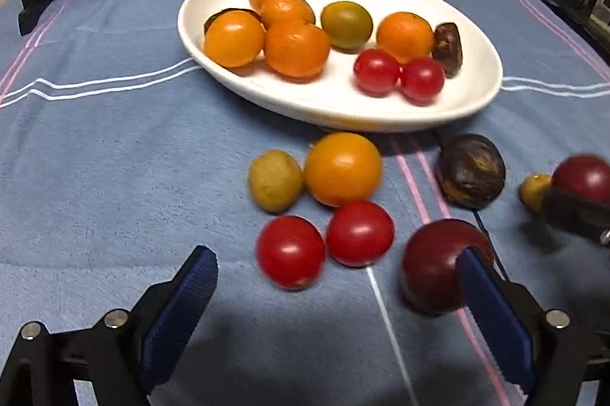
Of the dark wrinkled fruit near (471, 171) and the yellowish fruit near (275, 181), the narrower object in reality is the yellowish fruit.
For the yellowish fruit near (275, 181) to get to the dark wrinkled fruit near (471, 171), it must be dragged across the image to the right.
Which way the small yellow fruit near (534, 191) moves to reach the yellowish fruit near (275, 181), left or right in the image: left.
